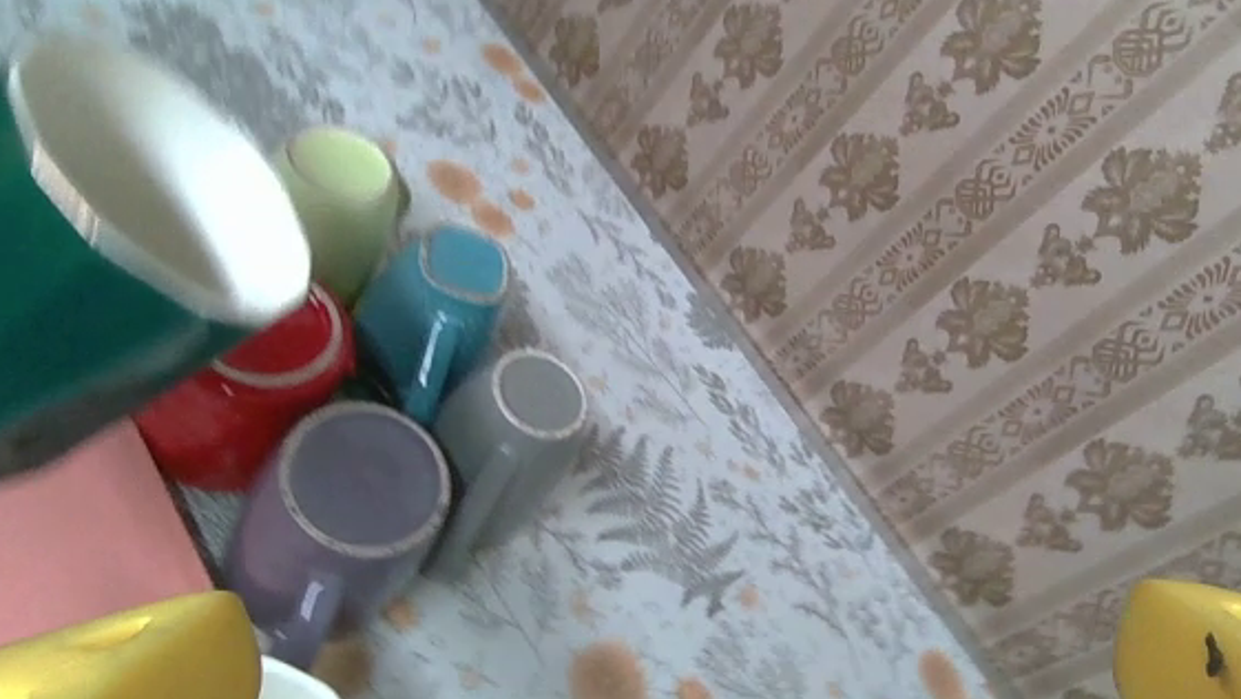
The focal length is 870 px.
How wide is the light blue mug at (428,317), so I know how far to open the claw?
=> Roughly 2.6 inches
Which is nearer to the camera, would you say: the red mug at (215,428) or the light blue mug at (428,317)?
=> The red mug
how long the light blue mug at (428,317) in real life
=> Roughly 3.7 inches
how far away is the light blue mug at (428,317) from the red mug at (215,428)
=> Roughly 4.3 inches
